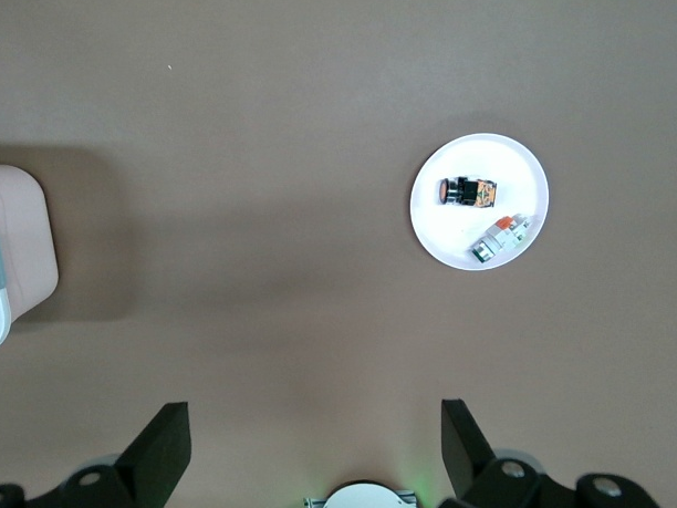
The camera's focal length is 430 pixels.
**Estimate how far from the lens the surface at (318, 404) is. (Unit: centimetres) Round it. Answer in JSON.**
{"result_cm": 68}

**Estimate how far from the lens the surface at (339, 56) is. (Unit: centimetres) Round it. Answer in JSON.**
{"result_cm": 54}

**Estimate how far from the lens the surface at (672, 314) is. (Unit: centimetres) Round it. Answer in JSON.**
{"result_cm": 62}

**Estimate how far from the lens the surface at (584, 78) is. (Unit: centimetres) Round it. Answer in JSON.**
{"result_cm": 54}

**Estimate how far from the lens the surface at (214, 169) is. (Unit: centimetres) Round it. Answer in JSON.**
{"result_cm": 59}

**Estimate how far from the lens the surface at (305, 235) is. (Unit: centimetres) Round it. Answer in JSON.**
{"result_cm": 61}

